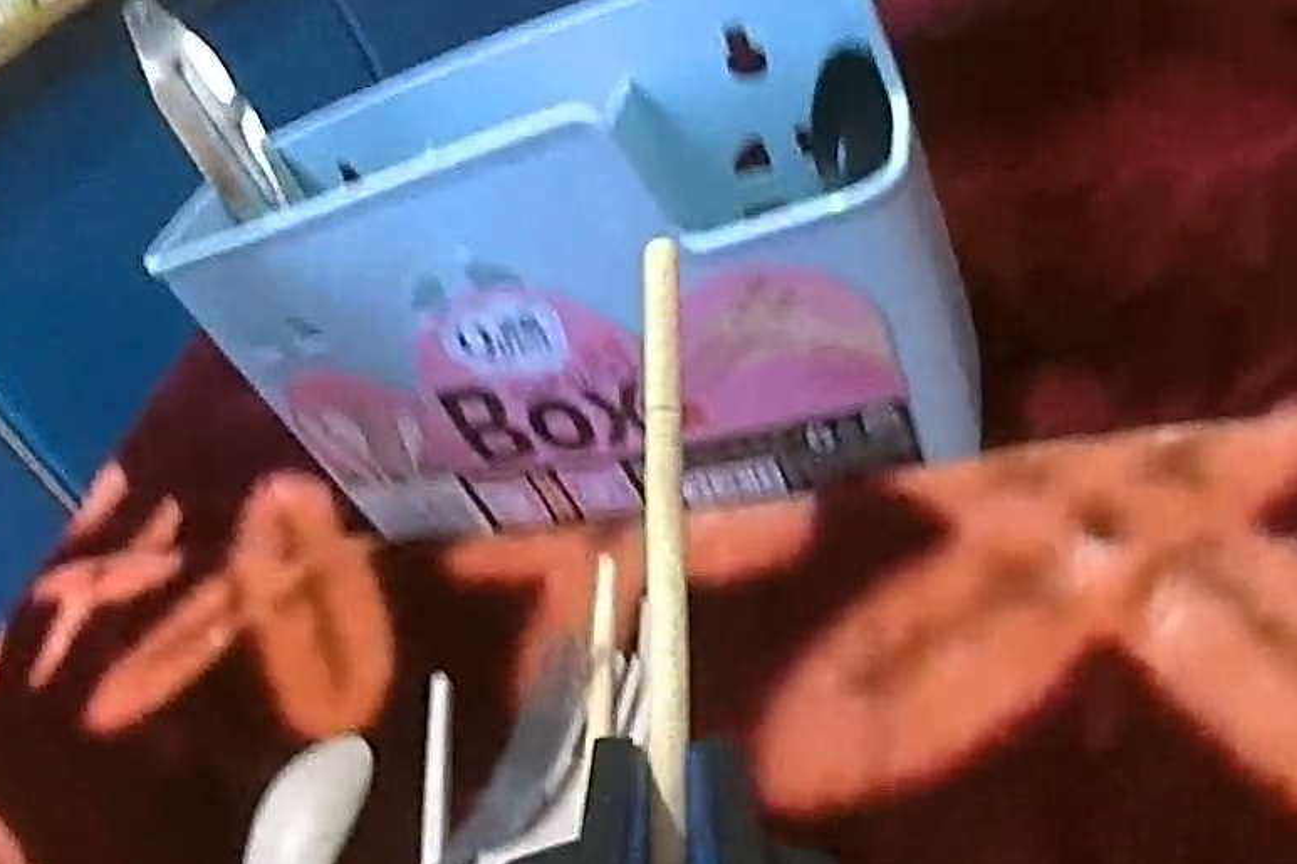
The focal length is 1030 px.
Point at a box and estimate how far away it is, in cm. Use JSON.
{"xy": [586, 284], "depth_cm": 21.4}
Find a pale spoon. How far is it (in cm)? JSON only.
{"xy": [301, 854], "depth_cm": 21.6}
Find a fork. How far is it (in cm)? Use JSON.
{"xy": [536, 754], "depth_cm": 21.5}
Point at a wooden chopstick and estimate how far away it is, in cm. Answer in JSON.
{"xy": [665, 418], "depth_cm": 14.6}
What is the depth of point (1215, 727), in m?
0.159
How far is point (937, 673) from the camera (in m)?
0.193
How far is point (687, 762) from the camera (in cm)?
11.6
